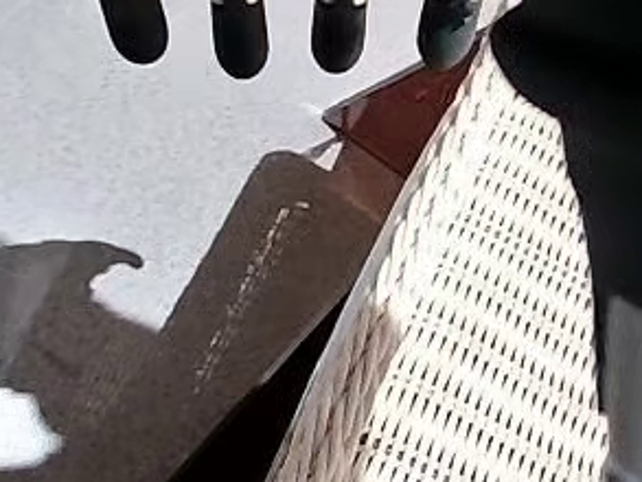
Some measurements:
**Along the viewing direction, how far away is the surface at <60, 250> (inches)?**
It's 20.2 in away.

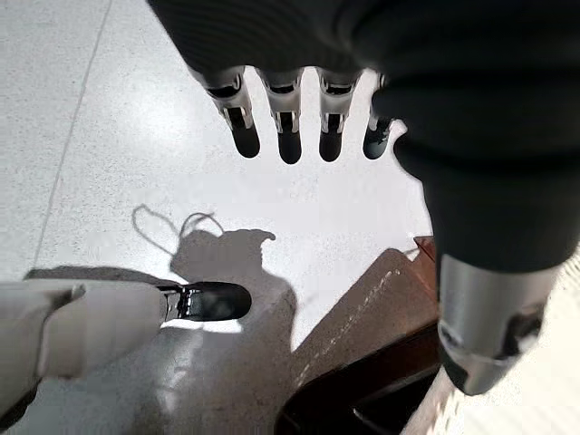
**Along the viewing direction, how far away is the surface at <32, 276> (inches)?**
It's 17.2 in away.

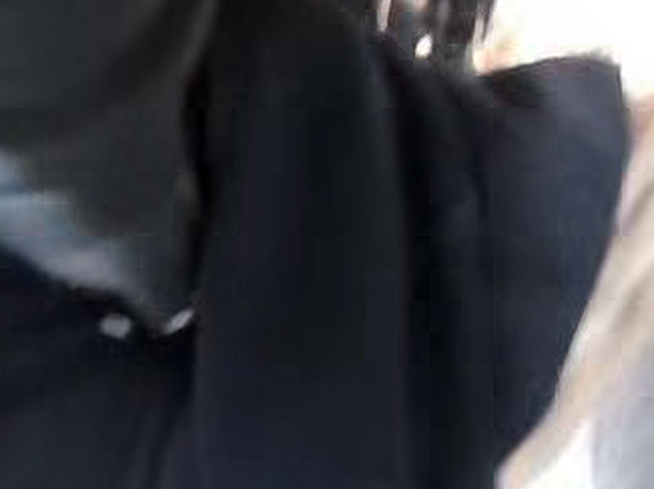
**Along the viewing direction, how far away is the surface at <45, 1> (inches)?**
It's 2.0 in away.

